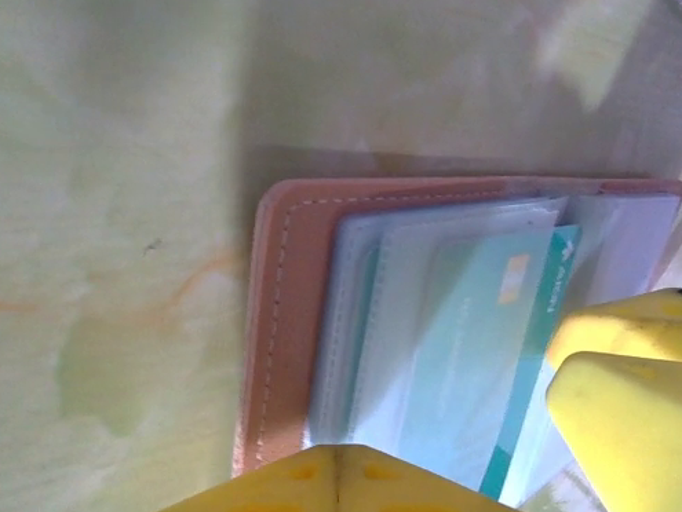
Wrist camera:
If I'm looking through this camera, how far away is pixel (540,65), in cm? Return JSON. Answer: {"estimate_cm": 11.4}
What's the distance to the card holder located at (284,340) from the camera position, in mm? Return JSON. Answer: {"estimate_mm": 86}
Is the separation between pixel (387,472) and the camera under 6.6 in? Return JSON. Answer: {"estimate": true}
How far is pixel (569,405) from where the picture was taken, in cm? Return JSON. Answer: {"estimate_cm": 11.3}
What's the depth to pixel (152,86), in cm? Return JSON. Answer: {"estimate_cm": 6.4}
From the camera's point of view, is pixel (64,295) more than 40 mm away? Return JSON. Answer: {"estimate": true}
